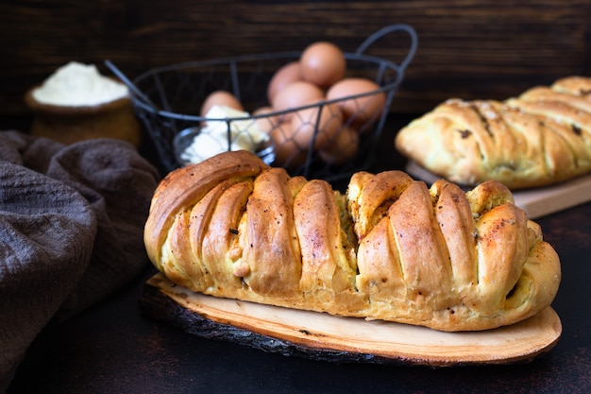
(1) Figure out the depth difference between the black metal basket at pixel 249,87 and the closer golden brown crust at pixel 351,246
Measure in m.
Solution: About 0.412 m.
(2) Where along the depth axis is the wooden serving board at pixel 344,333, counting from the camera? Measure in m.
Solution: 0.670 m from the camera.
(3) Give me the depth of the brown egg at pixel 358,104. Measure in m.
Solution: 0.887 m or so.
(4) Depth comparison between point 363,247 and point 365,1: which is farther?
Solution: It's point 365,1.
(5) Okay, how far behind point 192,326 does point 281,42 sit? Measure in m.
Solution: Roughly 0.372 m.
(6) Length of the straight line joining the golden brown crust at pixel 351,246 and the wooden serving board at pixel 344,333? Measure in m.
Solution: About 0.059 m apart.
